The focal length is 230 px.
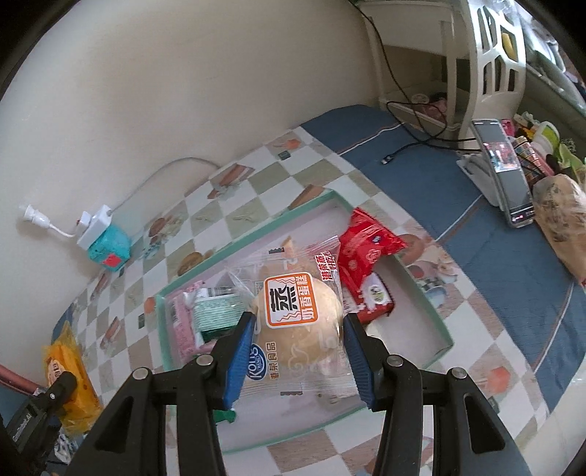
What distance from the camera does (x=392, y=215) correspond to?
273 mm

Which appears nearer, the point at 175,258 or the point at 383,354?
the point at 383,354

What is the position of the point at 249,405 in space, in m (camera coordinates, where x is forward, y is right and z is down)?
(0.205, -0.052, 0.162)

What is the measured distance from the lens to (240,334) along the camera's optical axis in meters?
0.097

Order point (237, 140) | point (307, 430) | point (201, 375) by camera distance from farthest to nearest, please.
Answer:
point (237, 140), point (307, 430), point (201, 375)

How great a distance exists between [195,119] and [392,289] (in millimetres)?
449

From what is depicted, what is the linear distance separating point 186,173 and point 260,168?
0.172m

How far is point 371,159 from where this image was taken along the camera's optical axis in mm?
336

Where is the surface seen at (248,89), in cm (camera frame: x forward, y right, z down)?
(35.3, -9.7, -34.1)

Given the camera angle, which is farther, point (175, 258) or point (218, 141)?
point (218, 141)

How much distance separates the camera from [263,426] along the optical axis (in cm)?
19.0

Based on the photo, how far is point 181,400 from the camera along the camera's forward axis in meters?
0.054

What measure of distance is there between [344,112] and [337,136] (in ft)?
0.393

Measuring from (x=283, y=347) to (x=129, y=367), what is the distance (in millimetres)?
347

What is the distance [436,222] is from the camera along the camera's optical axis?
0.250m

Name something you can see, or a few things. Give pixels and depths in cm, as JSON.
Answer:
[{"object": "steamed cake pack", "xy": [297, 315], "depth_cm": 11.2}, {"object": "tray", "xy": [418, 294], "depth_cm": 19.6}]

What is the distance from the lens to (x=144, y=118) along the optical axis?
291mm

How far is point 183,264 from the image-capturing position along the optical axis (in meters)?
0.338
